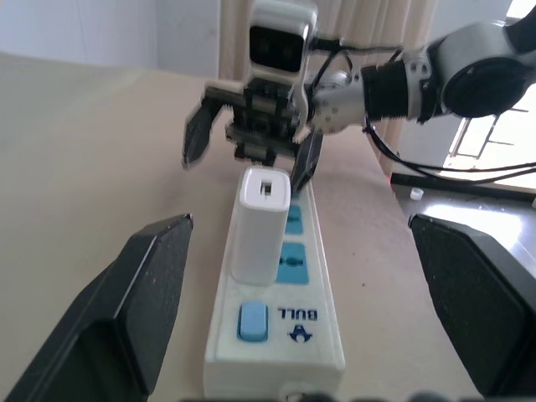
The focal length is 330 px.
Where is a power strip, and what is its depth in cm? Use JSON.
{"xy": [283, 355], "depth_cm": 13.6}
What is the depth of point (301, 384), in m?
0.140
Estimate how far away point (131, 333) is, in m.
0.061
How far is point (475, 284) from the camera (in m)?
0.071
